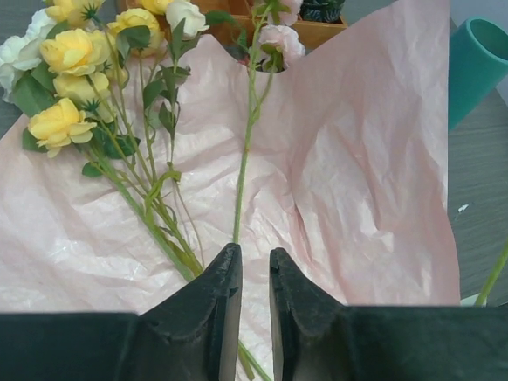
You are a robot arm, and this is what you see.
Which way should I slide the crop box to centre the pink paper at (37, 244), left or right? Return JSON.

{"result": "left"}

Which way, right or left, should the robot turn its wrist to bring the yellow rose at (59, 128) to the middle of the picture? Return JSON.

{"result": "left"}

